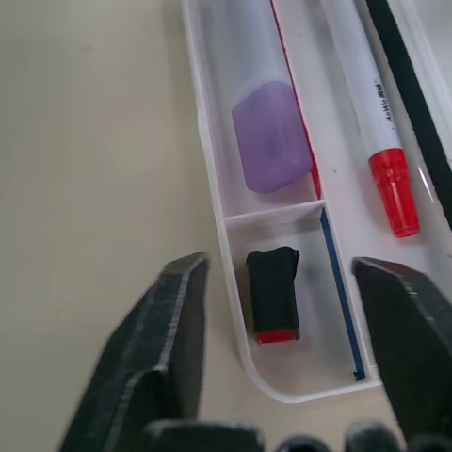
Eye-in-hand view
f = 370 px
To fit around the purple cap at (260, 106), the fingers should spread 1.0 inches.
The longest measurement of the purple cap at (260, 106) is around 1.5 inches.
The slim white red-capped marker at (373, 112) has a depth from the camera of 5.7 inches.
